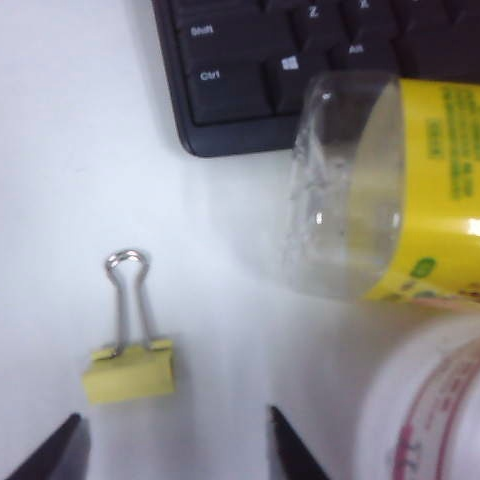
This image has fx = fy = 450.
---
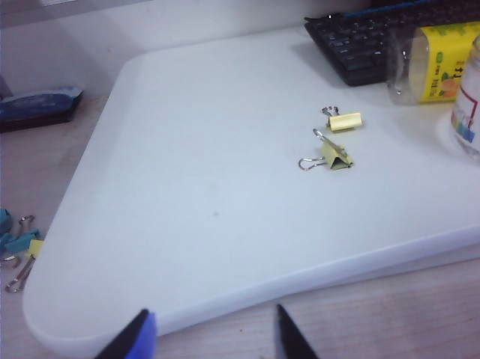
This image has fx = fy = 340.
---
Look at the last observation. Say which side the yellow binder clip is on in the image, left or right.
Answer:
Right.
